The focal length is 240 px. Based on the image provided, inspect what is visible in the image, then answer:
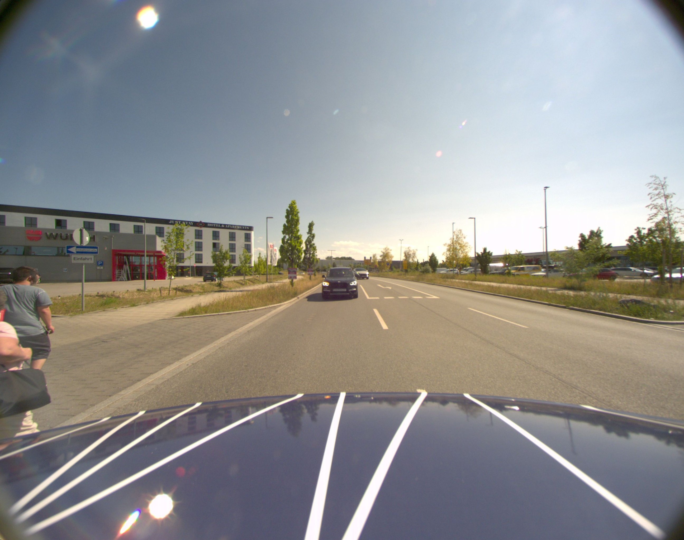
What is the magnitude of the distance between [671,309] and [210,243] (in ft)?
243

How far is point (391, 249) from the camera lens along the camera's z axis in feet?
222

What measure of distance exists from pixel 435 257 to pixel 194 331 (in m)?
52.9

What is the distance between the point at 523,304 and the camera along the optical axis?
35.7 ft

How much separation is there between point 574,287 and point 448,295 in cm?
846

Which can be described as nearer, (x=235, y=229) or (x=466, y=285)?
(x=466, y=285)

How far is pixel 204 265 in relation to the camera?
6442 centimetres

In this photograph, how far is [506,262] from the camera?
32.3 metres

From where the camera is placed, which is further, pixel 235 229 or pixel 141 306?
pixel 235 229

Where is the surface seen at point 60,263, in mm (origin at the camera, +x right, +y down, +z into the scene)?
(-35566, -1149, 30162)

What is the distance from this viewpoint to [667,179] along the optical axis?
41.3ft

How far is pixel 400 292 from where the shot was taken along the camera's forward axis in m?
15.6

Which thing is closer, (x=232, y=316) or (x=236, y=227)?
(x=232, y=316)

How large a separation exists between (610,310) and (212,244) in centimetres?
7261

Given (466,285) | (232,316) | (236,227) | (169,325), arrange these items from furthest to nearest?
(236,227)
(466,285)
(232,316)
(169,325)

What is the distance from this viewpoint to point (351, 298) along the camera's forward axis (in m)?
13.3

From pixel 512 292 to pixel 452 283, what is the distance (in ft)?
33.6

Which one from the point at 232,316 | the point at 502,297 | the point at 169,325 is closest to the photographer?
the point at 169,325

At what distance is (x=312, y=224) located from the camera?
2900 cm

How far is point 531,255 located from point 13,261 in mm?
106856

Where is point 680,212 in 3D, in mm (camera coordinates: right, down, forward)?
(17131, -3057, 12196)

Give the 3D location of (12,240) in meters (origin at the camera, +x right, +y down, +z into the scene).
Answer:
(-38.80, -3.73, 28.20)

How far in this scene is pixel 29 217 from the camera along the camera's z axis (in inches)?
1900
